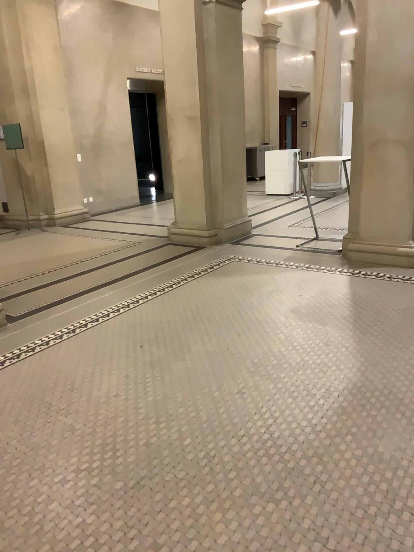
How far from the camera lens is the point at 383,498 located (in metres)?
1.91

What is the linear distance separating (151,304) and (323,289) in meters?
1.63

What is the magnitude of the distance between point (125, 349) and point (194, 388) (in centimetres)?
79

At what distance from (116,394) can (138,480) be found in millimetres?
765

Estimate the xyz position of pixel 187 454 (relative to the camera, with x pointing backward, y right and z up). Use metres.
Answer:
(-2.22, -0.09, -0.89)

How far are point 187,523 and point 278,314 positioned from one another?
2181 millimetres

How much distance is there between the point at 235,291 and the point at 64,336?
1.63m

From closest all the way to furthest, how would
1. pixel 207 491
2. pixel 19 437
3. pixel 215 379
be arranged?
pixel 207 491, pixel 19 437, pixel 215 379

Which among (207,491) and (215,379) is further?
(215,379)

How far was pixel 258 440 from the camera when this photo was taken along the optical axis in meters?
2.30

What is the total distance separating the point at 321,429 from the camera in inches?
92.9

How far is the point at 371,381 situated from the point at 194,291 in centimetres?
210

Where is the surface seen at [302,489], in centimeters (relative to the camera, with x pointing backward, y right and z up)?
(-197, 41, -94)

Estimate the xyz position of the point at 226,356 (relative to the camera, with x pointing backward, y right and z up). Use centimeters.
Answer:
(-318, 14, -59)

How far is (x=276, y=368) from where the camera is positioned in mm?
2969

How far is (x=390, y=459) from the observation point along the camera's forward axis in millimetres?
2123

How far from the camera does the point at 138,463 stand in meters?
2.19

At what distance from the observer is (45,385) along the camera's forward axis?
293 cm

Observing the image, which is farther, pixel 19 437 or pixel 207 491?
pixel 19 437

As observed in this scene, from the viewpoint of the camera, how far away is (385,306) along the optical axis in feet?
12.7

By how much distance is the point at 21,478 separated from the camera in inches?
84.1

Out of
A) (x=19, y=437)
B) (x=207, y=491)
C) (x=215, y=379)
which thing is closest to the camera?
(x=207, y=491)
